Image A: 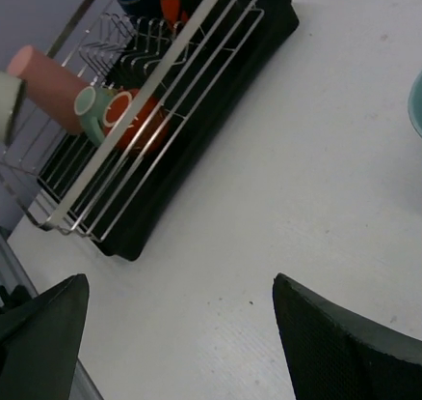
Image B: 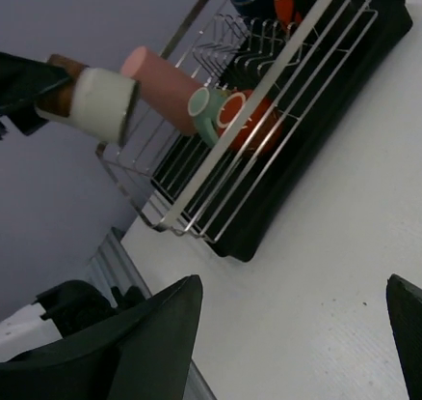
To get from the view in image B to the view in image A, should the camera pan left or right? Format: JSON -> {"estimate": "right"}
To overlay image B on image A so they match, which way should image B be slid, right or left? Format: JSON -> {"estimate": "left"}
